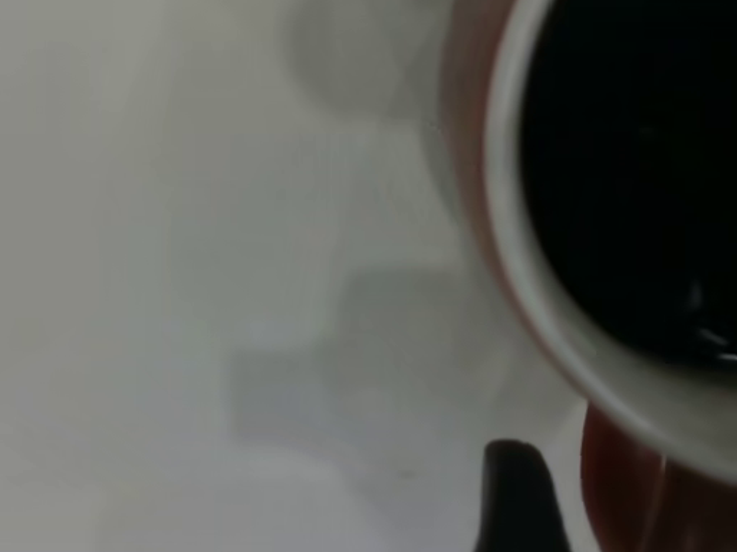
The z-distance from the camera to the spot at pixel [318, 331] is 21 cm.
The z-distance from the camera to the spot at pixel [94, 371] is 23 cm.
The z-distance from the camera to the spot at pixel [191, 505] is 23 cm.
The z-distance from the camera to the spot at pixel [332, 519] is 23 cm.
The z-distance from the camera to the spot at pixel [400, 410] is 22 cm.
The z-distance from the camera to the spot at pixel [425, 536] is 23 cm.
